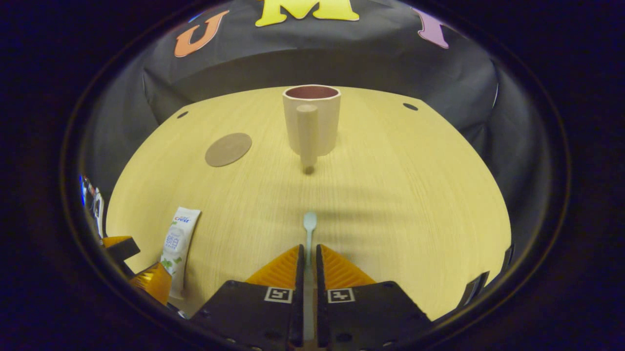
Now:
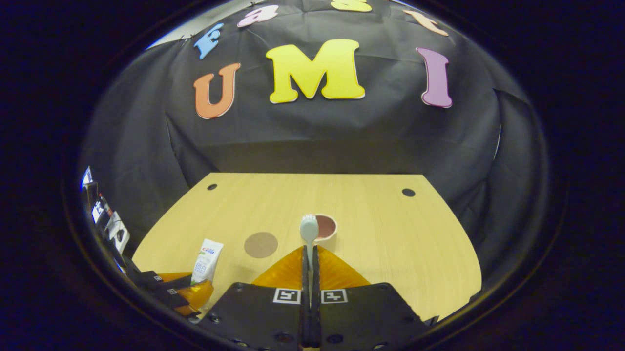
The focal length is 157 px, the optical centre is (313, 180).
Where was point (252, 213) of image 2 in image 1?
[225, 122]
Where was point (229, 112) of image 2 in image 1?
[209, 43]
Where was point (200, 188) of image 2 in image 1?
[170, 119]
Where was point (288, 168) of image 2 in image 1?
[270, 83]
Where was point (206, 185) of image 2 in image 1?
[177, 115]
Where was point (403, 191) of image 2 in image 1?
[404, 104]
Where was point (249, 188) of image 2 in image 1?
[224, 105]
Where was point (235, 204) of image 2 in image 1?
[206, 120]
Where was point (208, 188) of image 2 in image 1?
[178, 117]
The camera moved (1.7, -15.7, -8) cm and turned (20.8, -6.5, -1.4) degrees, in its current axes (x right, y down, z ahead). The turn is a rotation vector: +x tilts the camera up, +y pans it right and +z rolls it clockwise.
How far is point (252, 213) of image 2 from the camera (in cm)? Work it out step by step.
Match in image 1: (225, 122)
Lens distortion: too large to triangulate
Depth by eye ≈ 45.4 cm
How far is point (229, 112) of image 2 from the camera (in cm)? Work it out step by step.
Match in image 1: (209, 43)
Lens distortion: too large to triangulate
Depth by eye ≈ 53.4 cm
